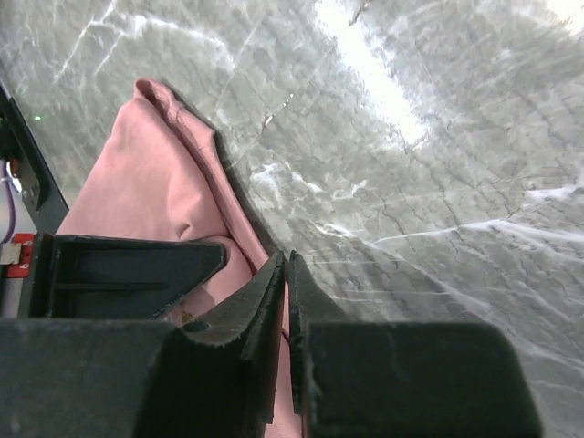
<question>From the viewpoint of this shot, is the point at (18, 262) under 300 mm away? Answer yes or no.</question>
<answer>yes</answer>
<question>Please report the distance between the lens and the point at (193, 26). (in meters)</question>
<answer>0.193 m</answer>
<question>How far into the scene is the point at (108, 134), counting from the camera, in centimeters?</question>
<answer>29.1 cm</answer>
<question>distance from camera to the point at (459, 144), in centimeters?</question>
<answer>12.5 cm</answer>
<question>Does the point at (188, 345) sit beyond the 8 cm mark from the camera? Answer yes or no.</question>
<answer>no</answer>
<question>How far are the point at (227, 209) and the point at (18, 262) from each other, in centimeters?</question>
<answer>9.8 cm</answer>
